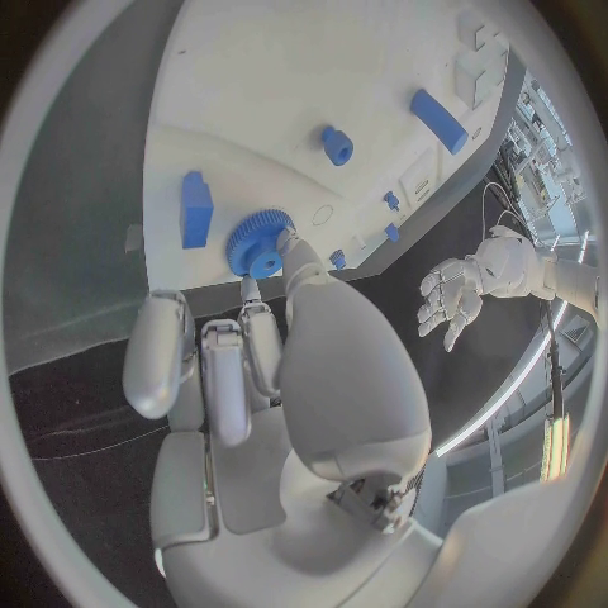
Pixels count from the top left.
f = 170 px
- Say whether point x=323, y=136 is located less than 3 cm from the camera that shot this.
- No.
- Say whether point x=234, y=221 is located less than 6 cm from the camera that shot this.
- No.
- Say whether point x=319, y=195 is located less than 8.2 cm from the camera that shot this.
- No.
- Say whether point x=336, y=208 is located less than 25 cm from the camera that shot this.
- Yes.
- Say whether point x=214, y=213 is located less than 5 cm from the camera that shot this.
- No.
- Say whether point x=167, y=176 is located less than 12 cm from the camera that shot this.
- Yes.
